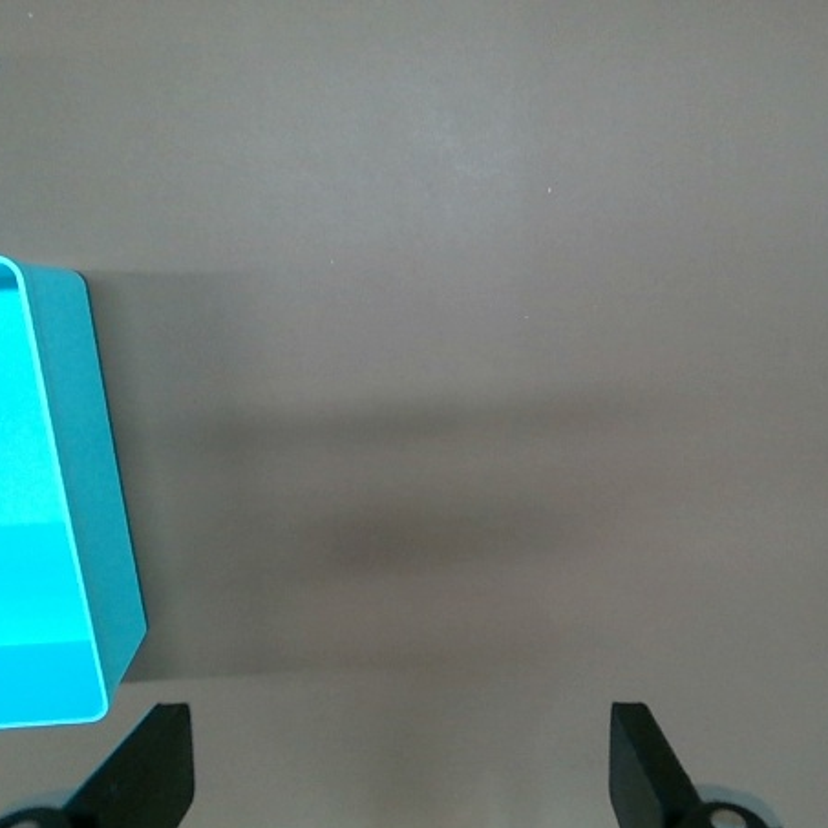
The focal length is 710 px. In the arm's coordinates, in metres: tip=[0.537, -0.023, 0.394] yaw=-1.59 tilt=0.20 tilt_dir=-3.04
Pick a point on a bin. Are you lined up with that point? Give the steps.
Bin: pixel (86, 457)
Going straight down, the gripper lands at: (420, 382)
Offset right in the picture ≈ -0.236 m
Offset up in the picture ≈ -0.036 m
Picture right, in the arm's axes = (cos(yaw), sin(yaw)) = (cos(-1.59), sin(-1.59)) = (-0.019, -1.000)
Picture up, in the arm's axes = (-sin(yaw), cos(yaw)) = (1.000, -0.019)
Move = offset right * picture right + offset up * picture up = -0.236 * (-0.019, -1.000) + (-0.036) * (1.000, -0.019) = (-0.032, 0.237) m
Target = tip + move = (0.537, -0.023) + (-0.032, 0.237) = (0.505, 0.214) m
Length of the move = sqrt((-0.032)^2 + 0.237^2) = 0.239 m
Lined up (within 0.02 m)? 0.239 >= 0.02, so no
